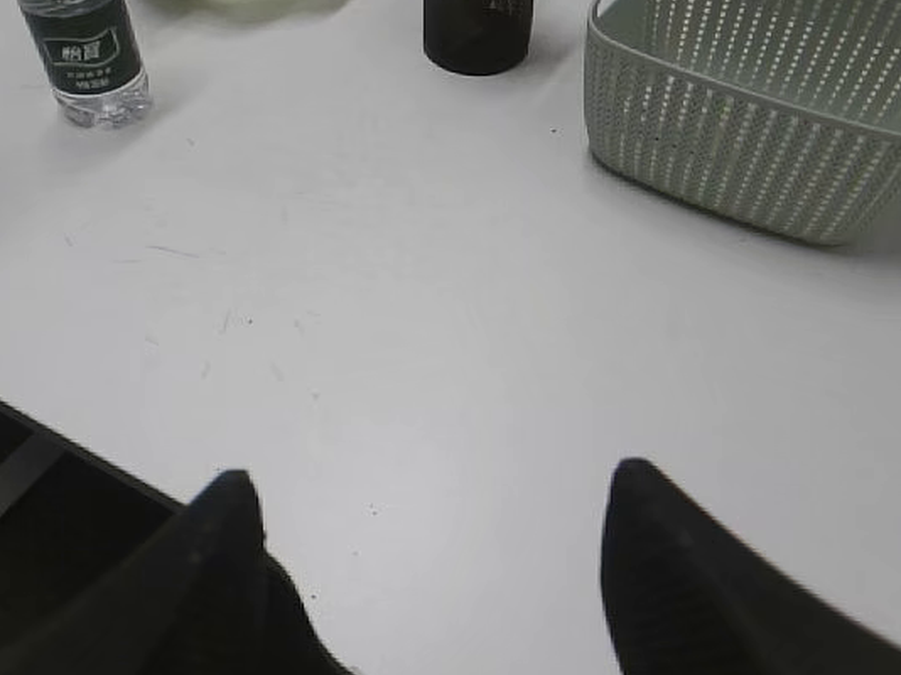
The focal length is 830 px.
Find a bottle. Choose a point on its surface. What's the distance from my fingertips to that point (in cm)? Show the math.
Where the fingertips would meet: pixel (437, 523), depth ≈ 12.1 cm
Bottle: pixel (76, 14), depth ≈ 47.7 cm
Ahead = object depth − fingertip depth = 47.7 − 12.1 = 35.6 cm
Right of the fingertips ≈ -20.9 cm
Down from the fingertips ≈ -21.7 cm
Distance = √(ahead² + right² + down²) = √(35.6² + (-20.9)² + (-21.7)²) = 46.6 cm
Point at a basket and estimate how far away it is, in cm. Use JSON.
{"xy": [782, 103], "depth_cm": 41.4}
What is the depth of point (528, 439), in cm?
39.4
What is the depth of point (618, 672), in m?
0.327
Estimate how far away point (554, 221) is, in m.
0.490
